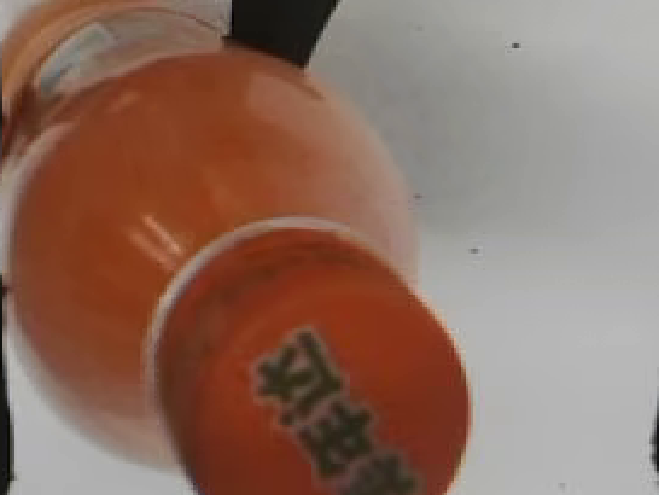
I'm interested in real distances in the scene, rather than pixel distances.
I'm wondering how far the spot at pixel (203,488) is from the spot at pixel (247,341). No need to be exact.
~15 mm.
I need to know: is the spot at pixel (288,107) nearer the camera than the spot at pixel (628,235) is? (yes/no)
Yes.
How far do you reckon the spot at pixel (409,131) is from the spot at pixel (643,1)? No need to be exact.
~92 mm.
If I drew a straight line from the spot at pixel (288,107) to the spot at pixel (628,235), how long would it be? No need to be exact.
~258 mm.
How far away does the spot at pixel (247,341) sit from the point where this was shot? No need to be exact.
~114 mm.
